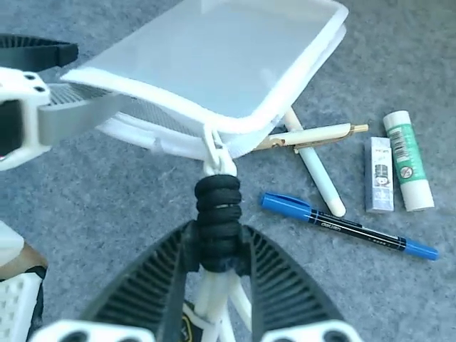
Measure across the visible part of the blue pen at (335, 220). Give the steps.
Actual size ≈ 13.9 cm
Opposite edges: (261, 198), (437, 252)
Size in the image = sqrt((437 - 261)^2 + (252 - 198)^2) = 184 px
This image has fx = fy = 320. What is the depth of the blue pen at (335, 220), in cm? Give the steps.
Distance from the camera = focal length * actual size / size in the image = 320 * 13.9 / 184 = 24.2 cm
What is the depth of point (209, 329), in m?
0.124
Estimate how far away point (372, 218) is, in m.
0.260
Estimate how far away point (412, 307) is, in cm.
24.1
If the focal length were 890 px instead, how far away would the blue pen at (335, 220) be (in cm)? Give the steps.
Distance from the camera = focal length * actual size / size in the image = 890 * 13.9 / 184 = 67.2 cm
